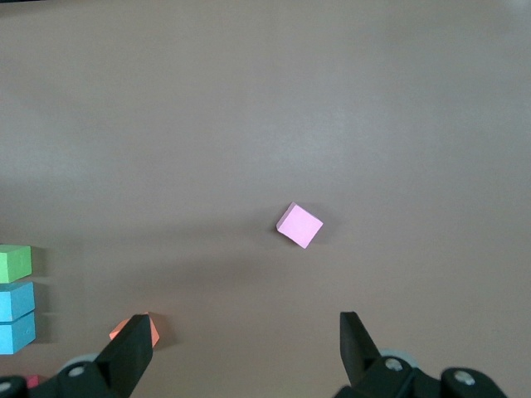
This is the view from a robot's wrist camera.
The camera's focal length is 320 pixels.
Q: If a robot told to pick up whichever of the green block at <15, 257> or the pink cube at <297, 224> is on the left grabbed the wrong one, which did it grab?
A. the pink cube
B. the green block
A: A
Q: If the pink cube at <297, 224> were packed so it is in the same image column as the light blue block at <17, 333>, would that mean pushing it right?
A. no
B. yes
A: A
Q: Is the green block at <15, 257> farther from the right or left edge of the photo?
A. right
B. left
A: A
